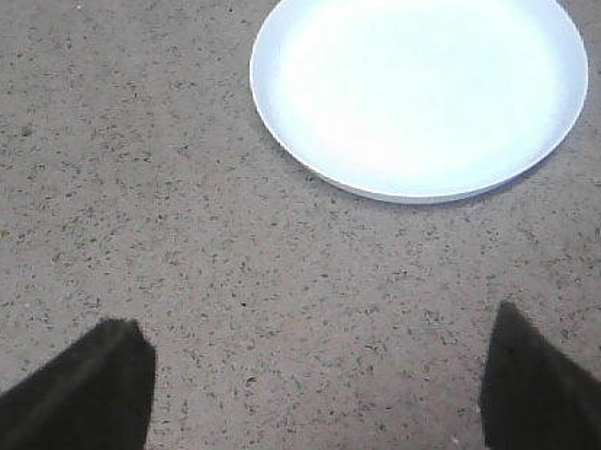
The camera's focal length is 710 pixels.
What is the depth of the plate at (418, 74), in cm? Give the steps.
Actual span ≈ 18.1 cm
Edges: (250, 76), (587, 76)
Span in pixels = 587 - 250 = 337 px
Distance = focal length × actual span / span in pixels = 710 × 18.1 / 337 = 38.1 cm
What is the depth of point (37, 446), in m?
0.08
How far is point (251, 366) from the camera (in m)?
0.32
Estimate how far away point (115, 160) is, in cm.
39.3
